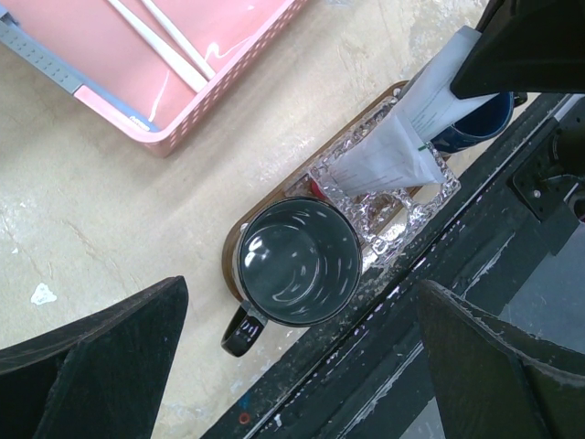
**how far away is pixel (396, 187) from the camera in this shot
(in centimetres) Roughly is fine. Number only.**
26

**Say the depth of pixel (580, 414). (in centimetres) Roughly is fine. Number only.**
5

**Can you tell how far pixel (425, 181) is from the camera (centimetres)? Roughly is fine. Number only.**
23

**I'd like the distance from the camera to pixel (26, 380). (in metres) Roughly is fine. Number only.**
0.07

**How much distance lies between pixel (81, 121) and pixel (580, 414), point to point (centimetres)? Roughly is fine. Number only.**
40

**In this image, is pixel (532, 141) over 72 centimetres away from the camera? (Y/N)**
N.

